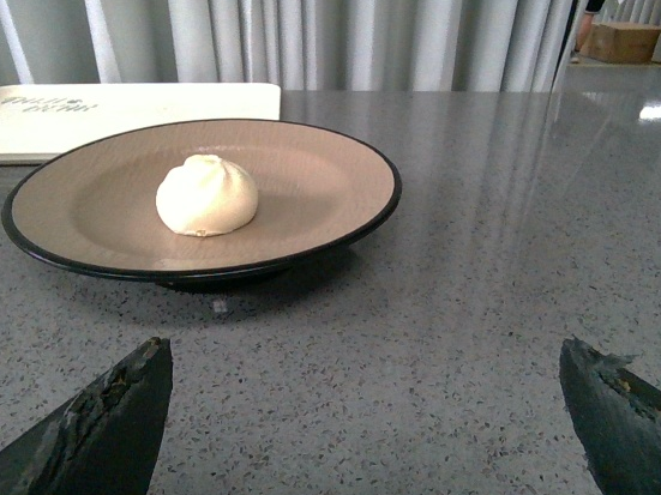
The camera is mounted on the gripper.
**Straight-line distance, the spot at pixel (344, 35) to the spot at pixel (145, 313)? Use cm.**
56.5

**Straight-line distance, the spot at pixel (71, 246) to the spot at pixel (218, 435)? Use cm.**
11.6

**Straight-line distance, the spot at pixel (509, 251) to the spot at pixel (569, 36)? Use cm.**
52.6

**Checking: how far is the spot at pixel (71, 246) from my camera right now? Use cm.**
22.4

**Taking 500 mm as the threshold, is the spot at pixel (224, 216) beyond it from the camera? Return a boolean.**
false

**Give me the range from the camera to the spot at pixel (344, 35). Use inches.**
26.9

